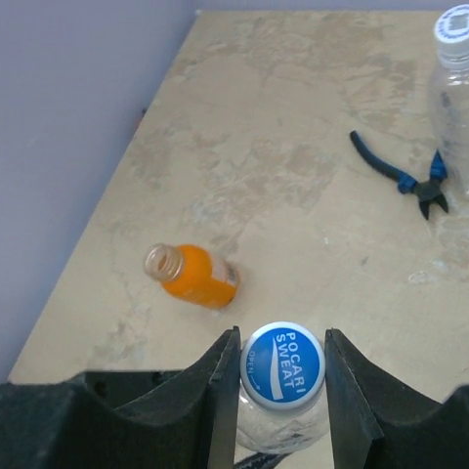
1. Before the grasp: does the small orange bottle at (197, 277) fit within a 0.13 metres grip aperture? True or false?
True.
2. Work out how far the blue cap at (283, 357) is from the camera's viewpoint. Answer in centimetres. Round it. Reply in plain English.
The estimated depth of the blue cap at (283, 357) from the camera is 15 centimetres.
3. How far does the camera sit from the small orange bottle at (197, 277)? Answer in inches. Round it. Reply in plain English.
The range from the camera to the small orange bottle at (197, 277) is 18 inches.
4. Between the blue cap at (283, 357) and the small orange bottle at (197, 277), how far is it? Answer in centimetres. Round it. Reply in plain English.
The distance separating the small orange bottle at (197, 277) and the blue cap at (283, 357) is roughly 33 centimetres.
